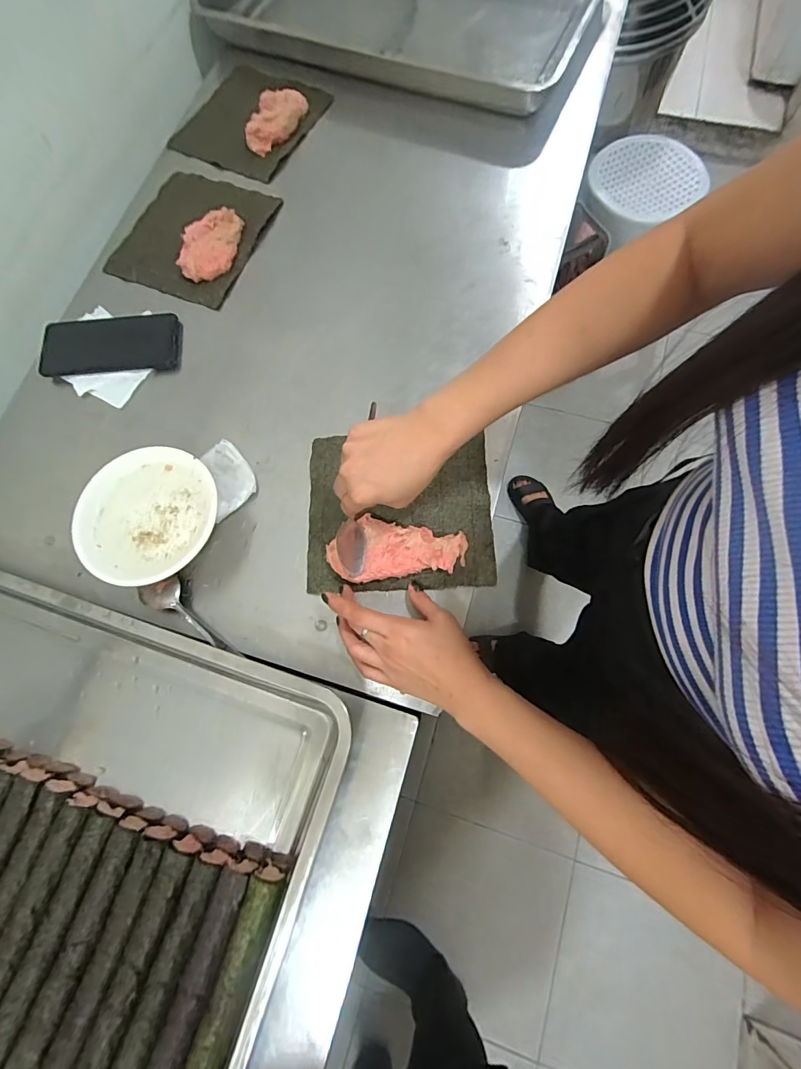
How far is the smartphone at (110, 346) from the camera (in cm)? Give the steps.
Opposite edges: (41, 349), (183, 340)
Physical size across the view ≈ 17.7 cm
Size in pixels = √((183 - 41)² + (349 - 340)²) = 142 px
Focal length ≈ 440 px
Distance from the camera = focal length × physical size / size in pixels = 440 × 17.7 / 142 = 54.8 cm
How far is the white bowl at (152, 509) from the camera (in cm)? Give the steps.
Opposite edges: (72, 517), (216, 517)
Physical size across the view ≈ 15.3 cm
Size in pixels = 216 - 72 = 144 px
Distance from the camera = focal length × physical size / size in pixels = 440 × 15.3 / 144 = 46.8 cm
